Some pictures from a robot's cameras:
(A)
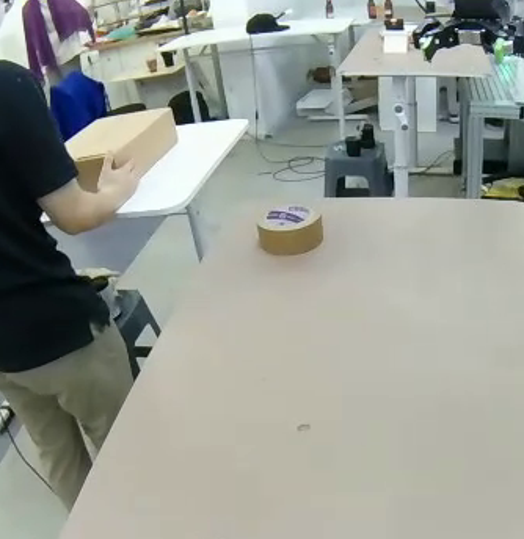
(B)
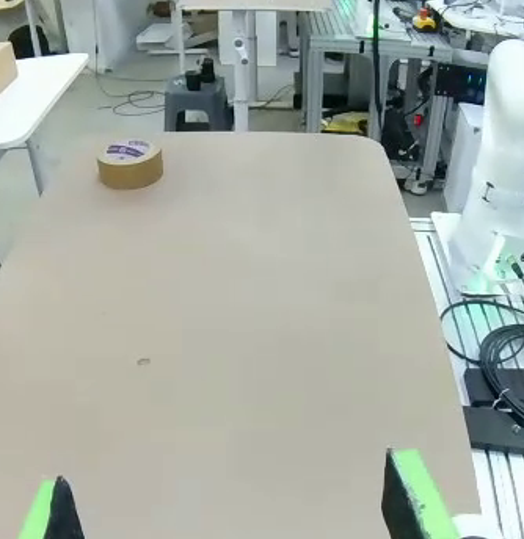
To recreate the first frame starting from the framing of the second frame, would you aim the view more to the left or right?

left

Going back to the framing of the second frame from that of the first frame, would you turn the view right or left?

right

